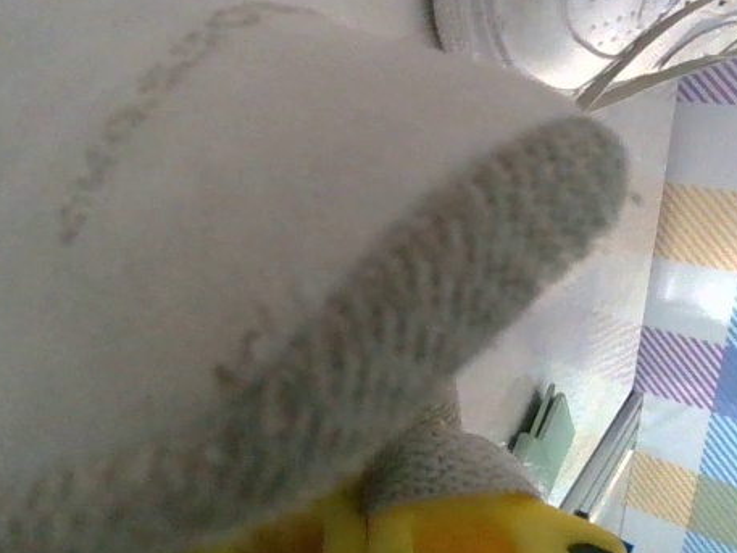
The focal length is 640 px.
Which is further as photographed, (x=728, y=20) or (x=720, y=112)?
(x=720, y=112)

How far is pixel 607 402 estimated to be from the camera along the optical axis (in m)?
0.63

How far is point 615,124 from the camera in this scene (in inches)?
17.45

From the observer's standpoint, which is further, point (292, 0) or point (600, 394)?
point (600, 394)

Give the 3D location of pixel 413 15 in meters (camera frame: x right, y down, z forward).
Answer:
(0.016, -0.093, 0.219)

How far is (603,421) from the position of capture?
24.85 inches

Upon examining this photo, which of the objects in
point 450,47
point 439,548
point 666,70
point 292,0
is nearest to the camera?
point 439,548

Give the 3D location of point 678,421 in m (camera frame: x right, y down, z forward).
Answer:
(0.373, 0.174, 0.772)

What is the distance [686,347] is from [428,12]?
64.0cm

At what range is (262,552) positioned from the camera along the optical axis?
7.3 centimetres

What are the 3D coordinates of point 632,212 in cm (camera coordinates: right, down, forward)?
(22.7, -5.6, 54.0)

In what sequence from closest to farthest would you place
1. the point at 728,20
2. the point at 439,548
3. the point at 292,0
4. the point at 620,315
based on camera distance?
1. the point at 439,548
2. the point at 292,0
3. the point at 728,20
4. the point at 620,315

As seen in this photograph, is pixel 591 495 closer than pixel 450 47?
No

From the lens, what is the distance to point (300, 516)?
74 mm

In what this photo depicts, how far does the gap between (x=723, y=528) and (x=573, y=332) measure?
1.619 ft

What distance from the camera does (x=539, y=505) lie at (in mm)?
73

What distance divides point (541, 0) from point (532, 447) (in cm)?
28.2

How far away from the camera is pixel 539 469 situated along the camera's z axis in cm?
41.4

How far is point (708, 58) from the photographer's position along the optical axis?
0.31m

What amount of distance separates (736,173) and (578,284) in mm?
314

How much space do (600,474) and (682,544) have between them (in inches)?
9.89

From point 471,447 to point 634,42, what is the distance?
0.24 m

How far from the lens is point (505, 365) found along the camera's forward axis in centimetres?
37.5
